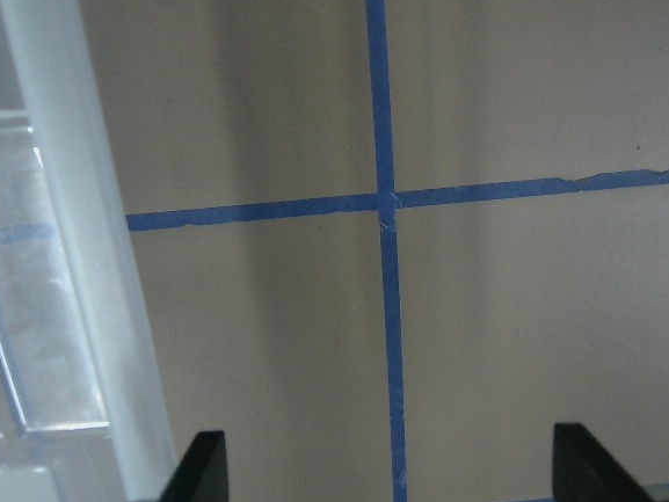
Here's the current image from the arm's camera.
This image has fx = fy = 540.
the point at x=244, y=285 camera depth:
32.7cm
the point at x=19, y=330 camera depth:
32.9cm
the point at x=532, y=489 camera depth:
39.0cm
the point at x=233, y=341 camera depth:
33.9cm
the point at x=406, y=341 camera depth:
34.5cm
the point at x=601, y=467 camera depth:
11.9cm
